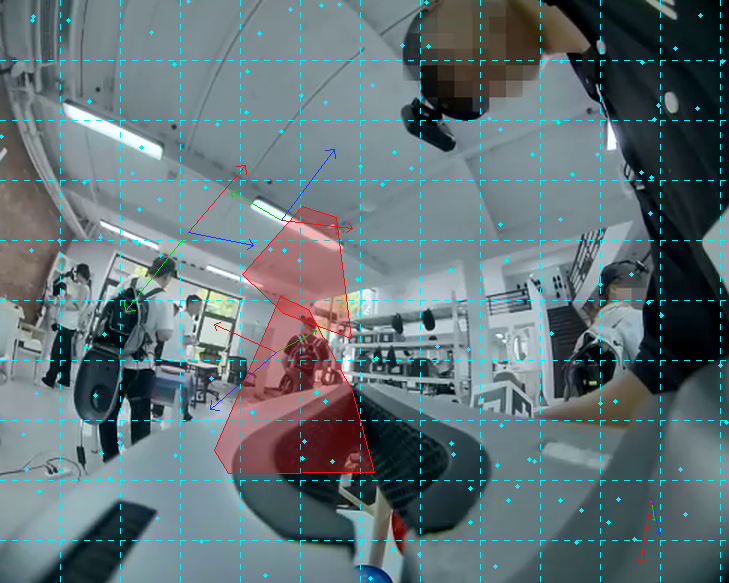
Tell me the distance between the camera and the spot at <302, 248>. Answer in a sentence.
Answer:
Measured from the camera, the spot at <302, 248> is 11.4 ft away.
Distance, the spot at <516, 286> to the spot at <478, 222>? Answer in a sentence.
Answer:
The estimated distance from the spot at <478, 222> to the spot at <516, 286> is 22.2 ft.
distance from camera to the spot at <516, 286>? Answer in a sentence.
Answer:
Relative to the camera, the spot at <516, 286> sits at a depth of 24.6 ft.
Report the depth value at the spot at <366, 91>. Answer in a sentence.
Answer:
The estimated depth of the spot at <366, 91> from the camera is 3.9 ft.
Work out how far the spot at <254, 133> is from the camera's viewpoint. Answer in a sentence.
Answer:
The depth of the spot at <254, 133> is 5.0 ft.
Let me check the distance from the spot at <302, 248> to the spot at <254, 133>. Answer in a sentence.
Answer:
Measured in 3D, the distance from the spot at <302, 248> to the spot at <254, 133> is 6.8 ft.
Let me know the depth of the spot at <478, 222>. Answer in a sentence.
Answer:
Looking through the camera, the spot at <478, 222> is about 8.3 ft away.
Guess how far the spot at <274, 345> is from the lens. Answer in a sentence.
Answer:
Measured from the camera, the spot at <274, 345> is 18.3 ft away.
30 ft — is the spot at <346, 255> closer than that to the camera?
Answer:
Yes.
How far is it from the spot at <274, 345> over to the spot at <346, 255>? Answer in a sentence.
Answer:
The spot at <274, 345> and the spot at <346, 255> sit about 12.8 ft from each other.
